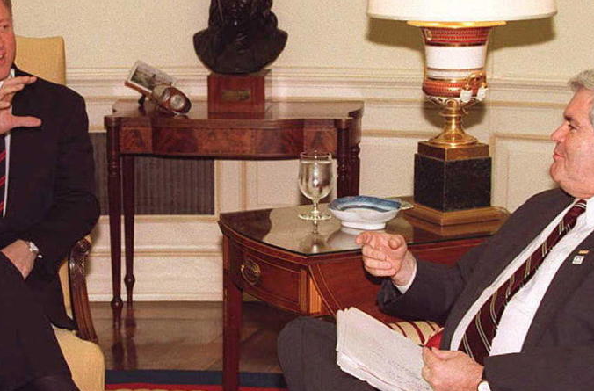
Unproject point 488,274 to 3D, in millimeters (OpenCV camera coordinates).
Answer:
(423, 175, 2395)

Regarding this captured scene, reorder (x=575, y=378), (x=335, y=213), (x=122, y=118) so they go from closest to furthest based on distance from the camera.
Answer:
(x=575, y=378) < (x=335, y=213) < (x=122, y=118)

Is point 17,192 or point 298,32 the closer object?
point 17,192

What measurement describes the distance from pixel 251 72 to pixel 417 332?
200 centimetres

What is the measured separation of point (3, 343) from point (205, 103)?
206 cm

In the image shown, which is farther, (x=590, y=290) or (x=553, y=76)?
(x=553, y=76)

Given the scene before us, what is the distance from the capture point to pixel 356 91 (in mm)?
4575

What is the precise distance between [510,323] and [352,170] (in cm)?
189

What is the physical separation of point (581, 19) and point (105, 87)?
6.46ft

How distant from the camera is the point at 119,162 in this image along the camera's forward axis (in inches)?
166

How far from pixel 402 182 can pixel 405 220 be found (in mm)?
1680

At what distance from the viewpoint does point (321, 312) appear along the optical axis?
2.60 meters

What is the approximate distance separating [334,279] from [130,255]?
2038mm

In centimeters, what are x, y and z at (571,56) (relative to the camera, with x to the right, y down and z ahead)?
(106, -54, 420)

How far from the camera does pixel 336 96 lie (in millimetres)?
4586

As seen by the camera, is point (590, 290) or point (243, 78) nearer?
point (590, 290)

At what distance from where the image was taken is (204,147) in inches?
159

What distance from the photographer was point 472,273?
2.49 meters

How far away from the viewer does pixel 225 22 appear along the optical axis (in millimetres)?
4242

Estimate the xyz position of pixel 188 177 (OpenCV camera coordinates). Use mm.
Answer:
(-473, -77, 4728)

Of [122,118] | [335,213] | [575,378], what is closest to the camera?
[575,378]

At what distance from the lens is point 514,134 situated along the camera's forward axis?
435 cm

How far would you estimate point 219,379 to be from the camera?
3733 mm
